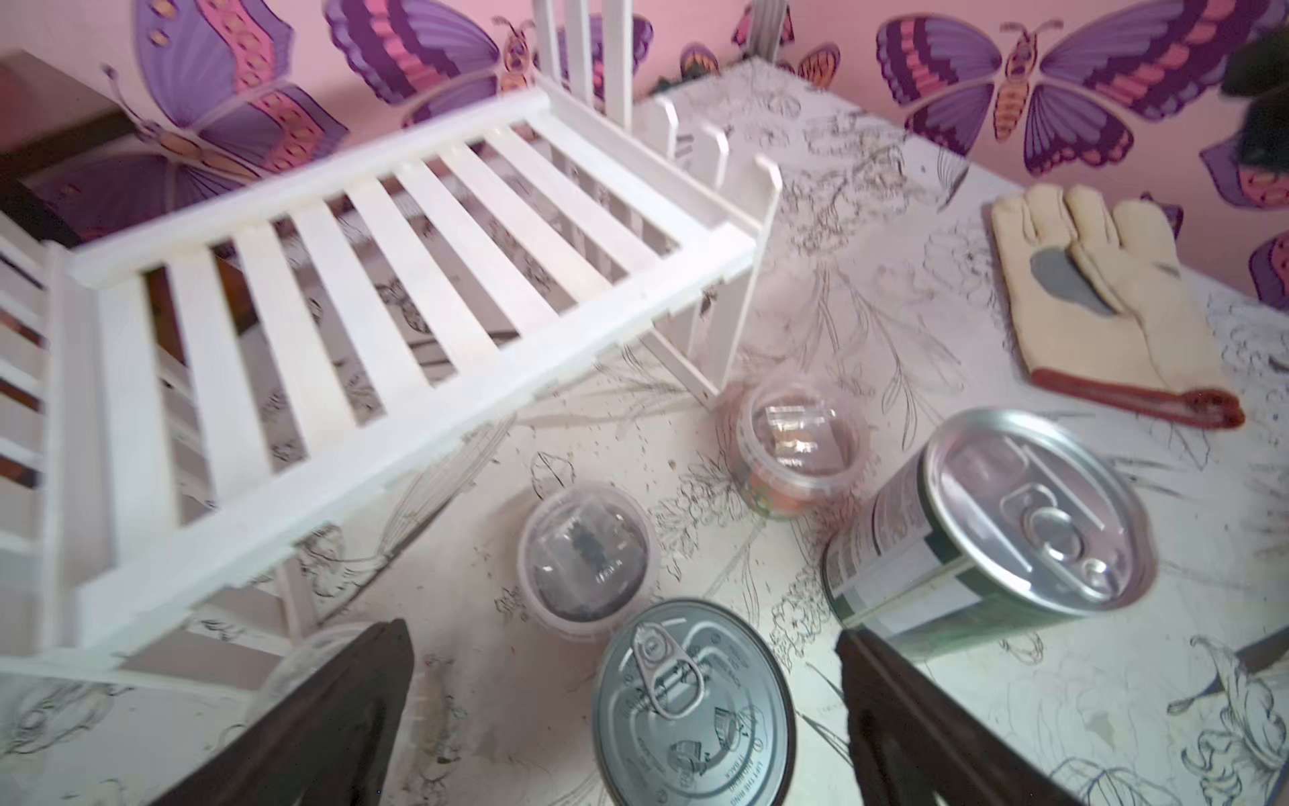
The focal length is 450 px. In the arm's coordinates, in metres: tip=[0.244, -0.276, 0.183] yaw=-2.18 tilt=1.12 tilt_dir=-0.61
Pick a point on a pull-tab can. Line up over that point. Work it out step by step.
Pull-tab can: pixel (691, 705)
Going straight down, the gripper lands at: (628, 698)
Gap right in the picture ≈ 0.023 m
Gap up in the picture ≈ -0.002 m
Picture right, in the arm's axes = (cos(yaw), sin(yaw)) = (cos(-2.18), sin(-2.18)) = (-0.572, -0.820)
Picture up, in the arm's axes = (-sin(yaw), cos(yaw)) = (0.820, -0.572)
Move = gap right · picture right + gap up · picture up = 0.023 · (-0.572, -0.820) + (-0.002) · (0.820, -0.572) = (-0.015, -0.018) m
Target = tip + move = (0.244, -0.276) + (-0.015, -0.018) = (0.229, -0.294) m
Distance to move = √((-0.015)² + (-0.018)²) = 0.023 m
Already lined up (within 0.02 m)? 0.023 ≥ 0.02, so no
